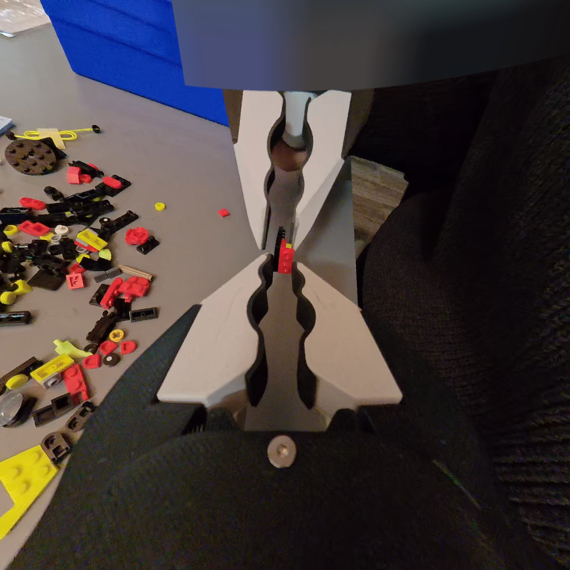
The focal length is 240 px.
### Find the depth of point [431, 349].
~16.4 cm

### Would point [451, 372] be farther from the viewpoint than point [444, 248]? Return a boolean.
false

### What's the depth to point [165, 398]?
~6.4 cm

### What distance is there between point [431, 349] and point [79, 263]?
~25.0 cm

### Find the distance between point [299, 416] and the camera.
~16.3 cm

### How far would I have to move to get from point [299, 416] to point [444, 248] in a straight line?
~17.7 cm

